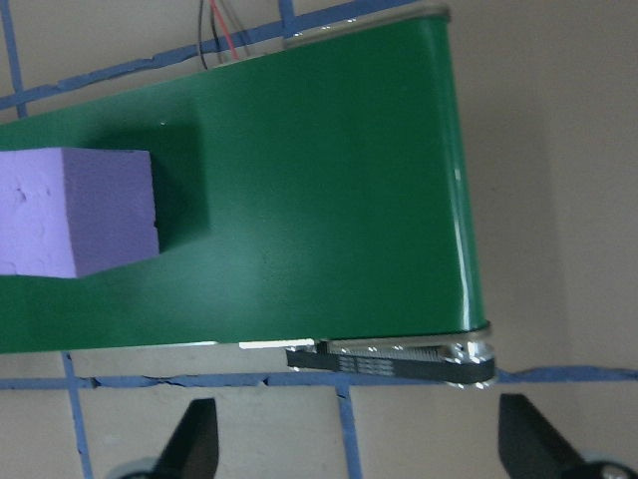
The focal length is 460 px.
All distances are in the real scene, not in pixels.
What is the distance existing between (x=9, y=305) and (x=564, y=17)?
0.39 meters

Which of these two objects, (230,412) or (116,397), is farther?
(116,397)

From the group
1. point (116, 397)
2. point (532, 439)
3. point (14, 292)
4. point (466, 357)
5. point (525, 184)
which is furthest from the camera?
point (116, 397)

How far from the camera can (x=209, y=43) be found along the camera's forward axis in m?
0.32

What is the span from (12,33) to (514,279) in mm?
424

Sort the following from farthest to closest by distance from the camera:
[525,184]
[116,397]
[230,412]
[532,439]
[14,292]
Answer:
[116,397] > [230,412] > [14,292] > [525,184] > [532,439]

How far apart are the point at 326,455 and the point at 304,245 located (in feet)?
0.57

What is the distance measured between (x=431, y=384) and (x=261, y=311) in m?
0.13

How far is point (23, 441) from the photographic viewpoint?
16.34 inches

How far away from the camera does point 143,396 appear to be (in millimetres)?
371

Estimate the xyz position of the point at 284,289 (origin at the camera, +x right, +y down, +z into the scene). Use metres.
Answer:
(-0.021, 0.027, 0.248)

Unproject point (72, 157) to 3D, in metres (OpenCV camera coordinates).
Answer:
(-0.120, -0.039, 0.220)

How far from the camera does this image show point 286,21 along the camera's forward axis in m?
0.30

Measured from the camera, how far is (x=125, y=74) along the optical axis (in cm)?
34.3

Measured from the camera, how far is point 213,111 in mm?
251

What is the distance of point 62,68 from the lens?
0.36m

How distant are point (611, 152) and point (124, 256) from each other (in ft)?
0.90

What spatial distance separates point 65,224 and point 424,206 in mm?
171

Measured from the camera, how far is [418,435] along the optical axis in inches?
12.14

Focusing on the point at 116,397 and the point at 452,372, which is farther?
the point at 116,397

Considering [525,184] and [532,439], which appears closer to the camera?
[532,439]

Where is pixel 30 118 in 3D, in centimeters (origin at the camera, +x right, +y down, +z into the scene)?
(-18.3, -7.5, 28.7)

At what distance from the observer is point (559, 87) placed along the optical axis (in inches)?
10.33
